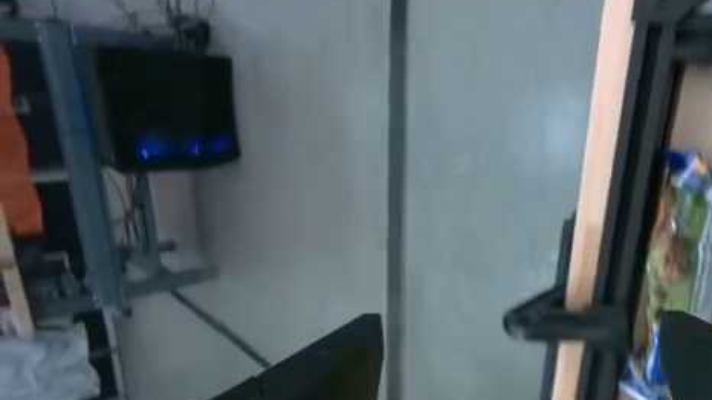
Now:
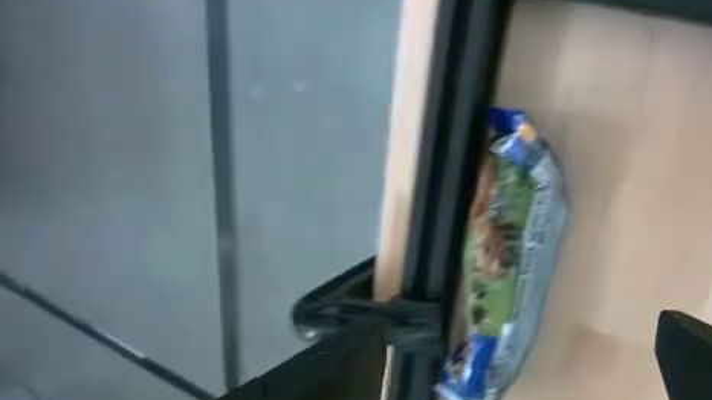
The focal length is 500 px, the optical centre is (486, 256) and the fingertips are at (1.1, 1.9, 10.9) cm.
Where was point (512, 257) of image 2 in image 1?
[689, 265]
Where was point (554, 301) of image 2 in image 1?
out of view
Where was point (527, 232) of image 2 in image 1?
[701, 244]
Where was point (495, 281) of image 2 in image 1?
[675, 285]
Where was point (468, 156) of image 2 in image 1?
[649, 188]
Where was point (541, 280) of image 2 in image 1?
out of view
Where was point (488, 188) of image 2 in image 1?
[667, 212]
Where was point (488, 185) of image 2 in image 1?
[666, 210]
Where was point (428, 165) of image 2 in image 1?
[617, 195]
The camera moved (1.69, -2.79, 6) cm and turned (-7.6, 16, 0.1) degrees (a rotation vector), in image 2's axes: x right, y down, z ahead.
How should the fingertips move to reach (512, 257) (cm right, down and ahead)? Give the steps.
In image 1: (689, 265)
Lens distortion: small
Without the rotation = (689, 265) rotated by (7.6, -16, -0.1) degrees = (540, 199)
Parallax in y = 199 - 257 = -58 px
Pixels from centre = 199 - 256 = -57 px
Depth = (focal length · move down - pixels from centre · move ahead) / parallax = (500 · (-2.79) - (-57) · 6) / (-58) = (-1395 - (-342)) / (-58) = -1053 / (-58) = 18.2 cm
Right of the camera = (x - centre x) · depth / focal length = (512 - 486) · 18.2 / 500 = 0.9 cm
Down from the camera = (y - centre y) · depth / focal length = (257 - 256) · 18.2 / 500 = 0.0 cm
From the fingertips = (right, down, depth) - fingertips = (0.9, 0.0, 18.2) - (1.1, 1.9, 10.9) = (-0.2, -1.9, 7.3) cm
Is that point where the fingertips would close? no
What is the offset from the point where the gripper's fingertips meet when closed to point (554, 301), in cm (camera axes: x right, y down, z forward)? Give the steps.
In image 1: out of view, so can't triangulate
Depth ≈ 20.5 cm
Right of the camera = (x - centre x) · depth / focal length = (554 - 486) · 20.5 / 500 = 2.8 cm
Down from the camera = (y - centre y) · depth / focal length = (301 - 256) · 20.5 / 500 = 1.8 cm
From the fingertips = (right, down, depth) - fingertips = (2.8, 1.8, 20.5) - (1.1, 1.9, 10.9) = (1.7, -0.1, 9.6) cm
Is that point where the fingertips would close? no
